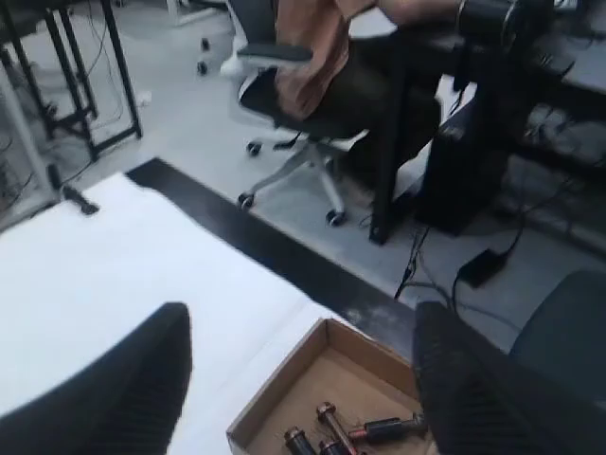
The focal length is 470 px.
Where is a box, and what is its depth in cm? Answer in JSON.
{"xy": [339, 367], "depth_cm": 50.1}
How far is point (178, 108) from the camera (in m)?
2.527
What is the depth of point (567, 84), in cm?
101.6
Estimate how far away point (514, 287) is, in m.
1.526
